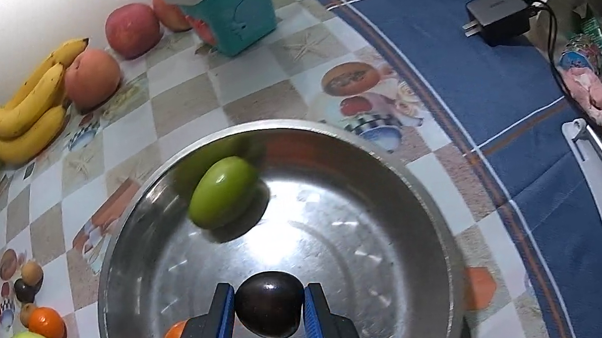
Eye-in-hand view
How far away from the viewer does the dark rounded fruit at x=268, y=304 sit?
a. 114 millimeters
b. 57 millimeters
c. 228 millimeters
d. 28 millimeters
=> a
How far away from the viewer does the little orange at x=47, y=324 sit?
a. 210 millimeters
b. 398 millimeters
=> a
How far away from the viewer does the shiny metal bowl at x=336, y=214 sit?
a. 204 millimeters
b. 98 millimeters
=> a
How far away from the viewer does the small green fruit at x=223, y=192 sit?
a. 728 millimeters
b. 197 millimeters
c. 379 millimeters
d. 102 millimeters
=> b
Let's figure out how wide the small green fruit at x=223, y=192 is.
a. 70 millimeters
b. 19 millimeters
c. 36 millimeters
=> c
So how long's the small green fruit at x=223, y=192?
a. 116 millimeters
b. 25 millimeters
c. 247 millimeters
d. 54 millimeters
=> d
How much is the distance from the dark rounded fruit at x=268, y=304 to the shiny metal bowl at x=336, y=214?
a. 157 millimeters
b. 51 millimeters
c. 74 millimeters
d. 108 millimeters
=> d
